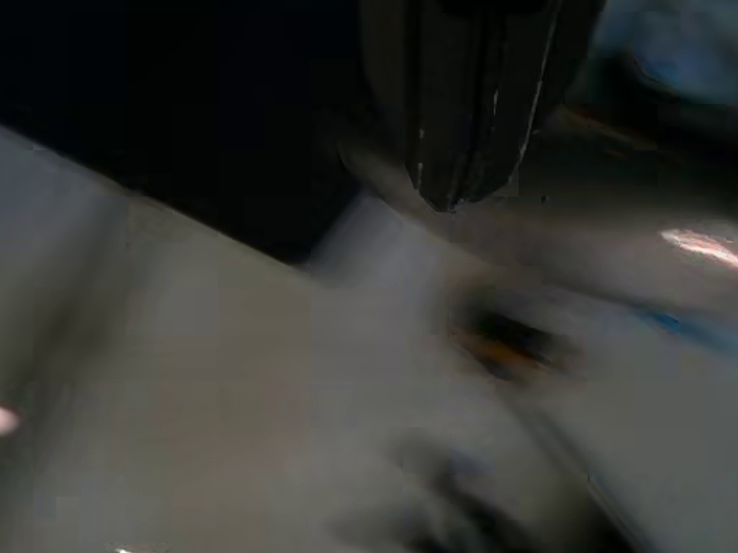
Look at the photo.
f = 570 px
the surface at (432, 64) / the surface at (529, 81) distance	1.2 centimetres.
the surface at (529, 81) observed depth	7.1 centimetres.
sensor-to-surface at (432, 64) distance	7.0 centimetres.
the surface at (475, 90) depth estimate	7.2 centimetres.
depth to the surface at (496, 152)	8.2 centimetres.
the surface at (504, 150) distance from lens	8.1 centimetres.
